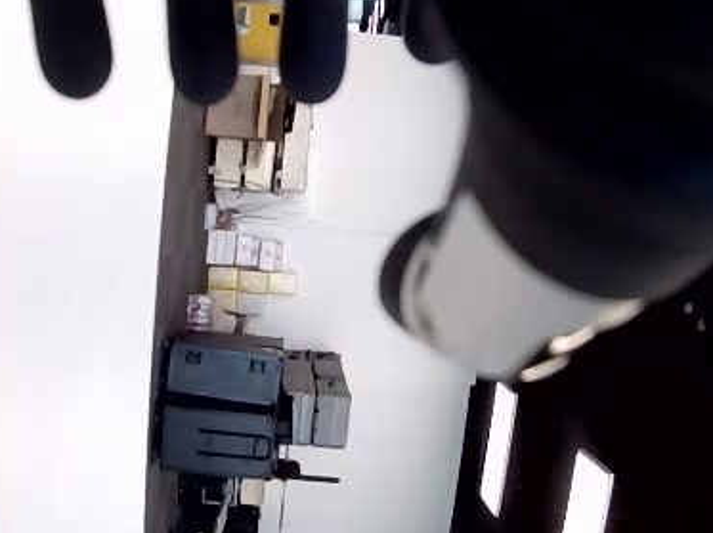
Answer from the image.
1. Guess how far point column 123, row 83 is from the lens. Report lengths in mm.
492 mm
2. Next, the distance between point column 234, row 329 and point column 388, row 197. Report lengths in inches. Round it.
57 in
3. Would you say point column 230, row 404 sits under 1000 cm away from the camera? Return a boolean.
true
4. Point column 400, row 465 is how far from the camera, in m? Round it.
5.90 m
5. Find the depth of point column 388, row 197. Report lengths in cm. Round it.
568 cm
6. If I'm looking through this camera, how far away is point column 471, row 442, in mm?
5893 mm
